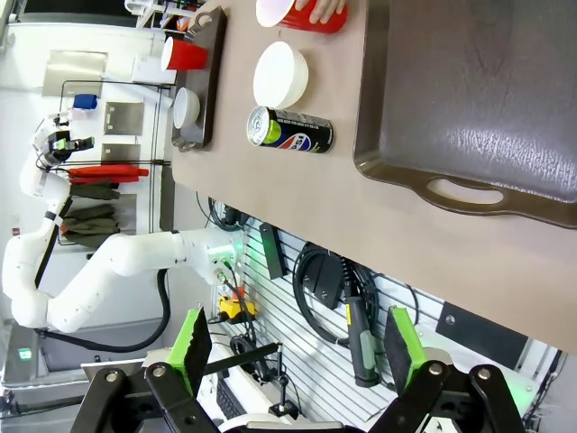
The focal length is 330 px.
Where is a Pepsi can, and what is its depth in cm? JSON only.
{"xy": [271, 128], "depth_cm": 38.8}
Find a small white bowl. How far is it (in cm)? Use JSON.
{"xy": [281, 74], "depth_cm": 46.0}
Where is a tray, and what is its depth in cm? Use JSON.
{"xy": [470, 85], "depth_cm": 28.2}
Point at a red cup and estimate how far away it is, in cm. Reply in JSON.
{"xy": [181, 56], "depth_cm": 75.5}
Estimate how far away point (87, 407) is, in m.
0.074
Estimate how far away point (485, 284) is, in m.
0.291
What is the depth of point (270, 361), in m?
0.857
